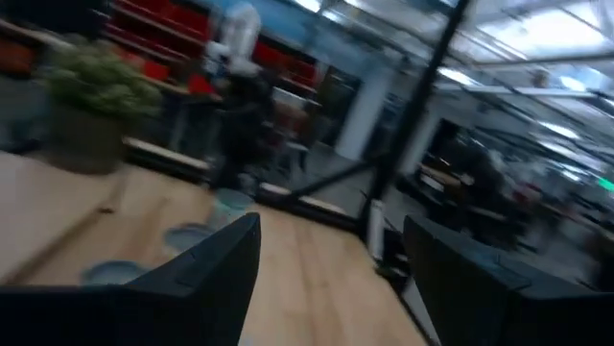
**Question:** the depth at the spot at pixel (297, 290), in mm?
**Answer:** Roughly 491 mm.

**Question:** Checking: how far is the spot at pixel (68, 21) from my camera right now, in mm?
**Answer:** Roughly 2840 mm.

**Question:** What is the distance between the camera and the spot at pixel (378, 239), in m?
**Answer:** Roughly 0.768 m.

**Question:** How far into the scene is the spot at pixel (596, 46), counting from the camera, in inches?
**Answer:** Roughly 139.1 in.

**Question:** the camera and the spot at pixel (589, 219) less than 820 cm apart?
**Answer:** Yep.

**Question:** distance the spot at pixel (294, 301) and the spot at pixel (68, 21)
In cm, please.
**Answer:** Roughly 362.2 cm.

